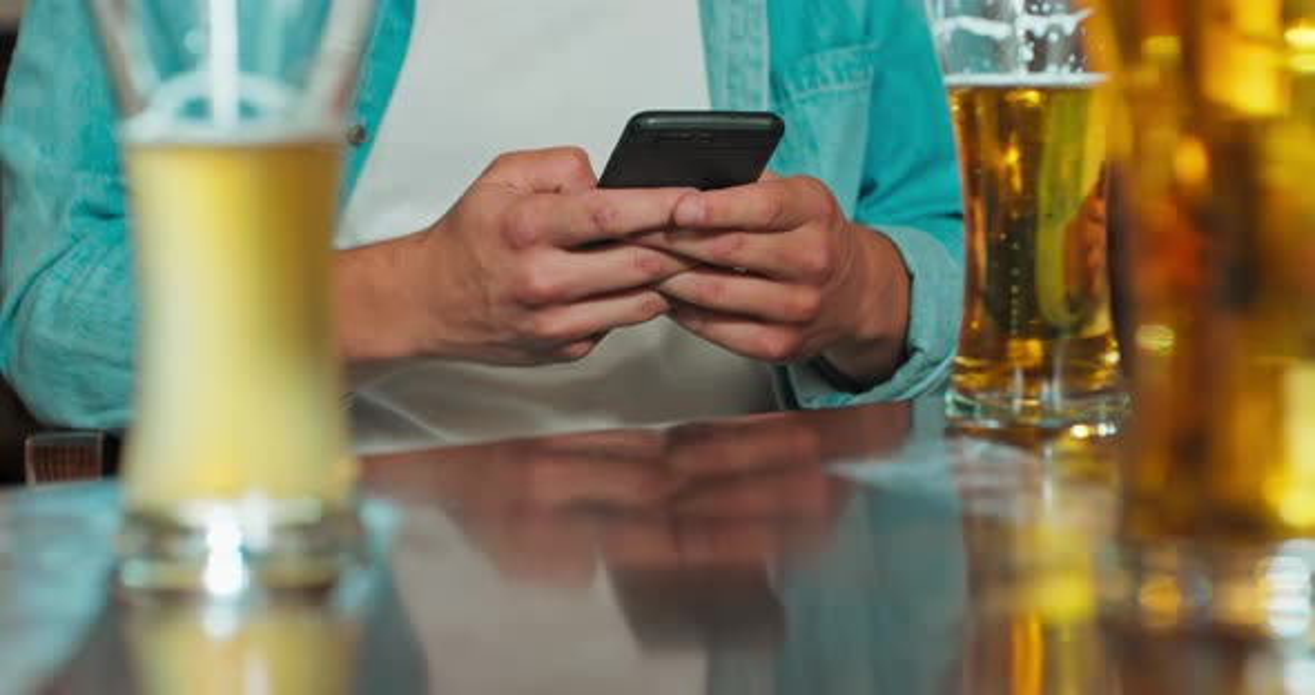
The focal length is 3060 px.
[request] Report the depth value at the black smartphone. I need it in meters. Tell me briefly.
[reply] Depth: 1.25 metres.
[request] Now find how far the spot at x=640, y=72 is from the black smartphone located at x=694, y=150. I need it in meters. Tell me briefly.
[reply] About 0.38 metres, straight-line.
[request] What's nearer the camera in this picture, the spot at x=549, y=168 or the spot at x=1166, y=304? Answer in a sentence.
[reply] The spot at x=1166, y=304 is the nearer one.
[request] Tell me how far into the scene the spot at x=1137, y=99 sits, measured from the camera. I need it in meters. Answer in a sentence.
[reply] It's roughly 0.83 metres from the lens.
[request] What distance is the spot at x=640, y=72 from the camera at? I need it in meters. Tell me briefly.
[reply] Estimated at 1.63 metres.
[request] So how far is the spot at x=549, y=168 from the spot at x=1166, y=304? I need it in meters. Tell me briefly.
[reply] Estimated: 0.58 metres.
